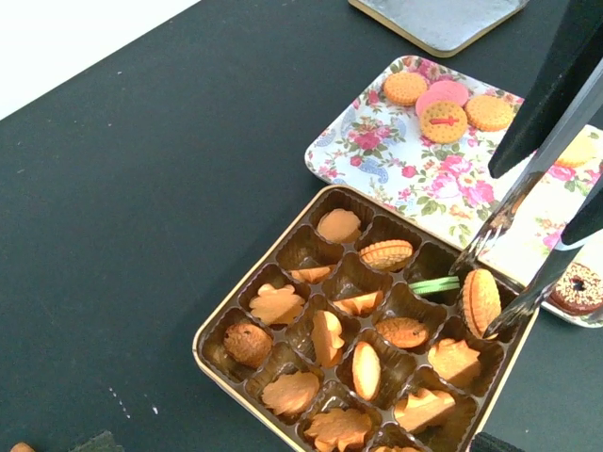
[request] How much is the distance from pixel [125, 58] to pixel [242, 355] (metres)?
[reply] 0.44 metres
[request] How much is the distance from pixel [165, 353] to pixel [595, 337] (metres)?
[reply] 0.34 metres
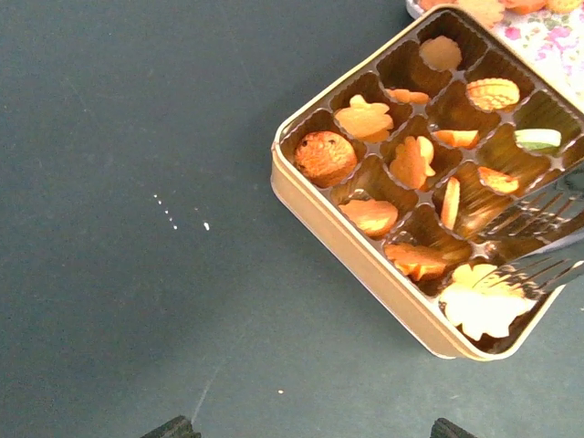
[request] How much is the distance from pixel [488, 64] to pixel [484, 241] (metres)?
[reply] 0.14 metres
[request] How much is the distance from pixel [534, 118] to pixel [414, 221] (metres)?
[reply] 0.12 metres
